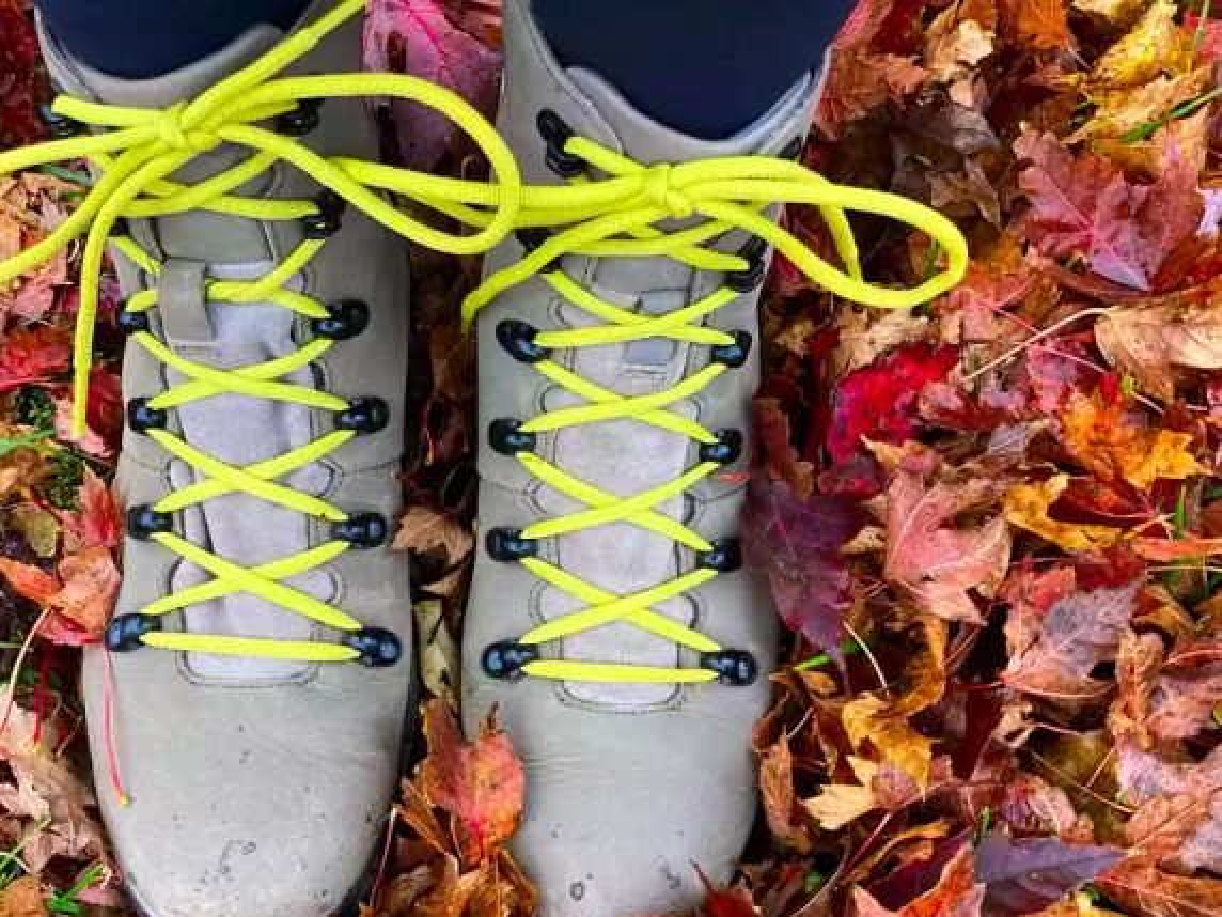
If I'm looking through this camera, how far away is point (891, 69)?
A: 0.78 m
B: 2.62 m
C: 1.43 m
A
Depth of the boot toe cap at (246, 815) from the viewer?
A: 0.26 m
B: 0.42 m
C: 0.68 m
D: 1.10 m
C
Please verify whether the lens is less than 2 m from the yellow leaf at (1124, 443).
A: Yes
B: No
A
Please compute the straight-line distance between the boot toe cap at (246, 815) and point (379, 467).
A: 0.29 m
B: 0.14 m
C: 0.64 m
B
So how far away from us is the fallen leaf at (1105, 210) in this picture?
A: 0.75 m
B: 1.31 m
A
I want to know how far the yellow leaf at (1124, 443) is from the fallen leaf at (1105, 210).
A: 0.09 m
B: 0.06 m
A
distance camera point (1105, 443)
A: 6.16 m
B: 0.73 m
C: 1.49 m
D: 3.03 m
B
Calculate the distance from point (1105, 443) to point (934, 69).
A: 0.08 m
B: 0.04 m
C: 0.17 m
C
